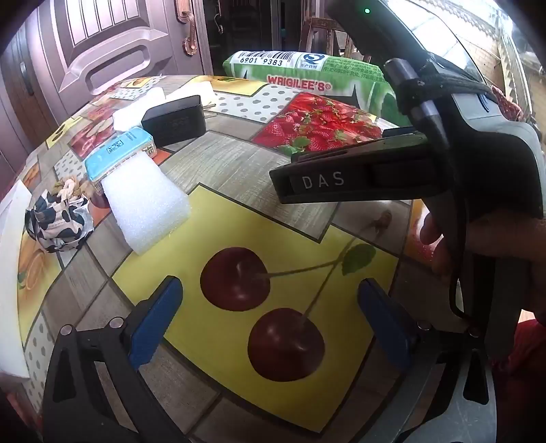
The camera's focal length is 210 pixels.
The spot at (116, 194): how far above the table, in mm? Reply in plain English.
Its height is 21mm.
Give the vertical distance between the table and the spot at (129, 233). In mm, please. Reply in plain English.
It's 18mm up.
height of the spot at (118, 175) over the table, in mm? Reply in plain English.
Its height is 23mm.
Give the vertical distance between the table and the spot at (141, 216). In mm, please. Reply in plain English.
Its height is 19mm.
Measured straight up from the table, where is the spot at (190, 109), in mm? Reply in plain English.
Its height is 35mm.
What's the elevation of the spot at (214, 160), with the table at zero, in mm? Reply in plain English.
Its height is 0mm.
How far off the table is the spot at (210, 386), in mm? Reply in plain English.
It's 0mm up.
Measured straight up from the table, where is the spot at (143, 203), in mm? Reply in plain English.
Its height is 20mm.
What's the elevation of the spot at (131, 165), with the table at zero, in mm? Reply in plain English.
Its height is 22mm.
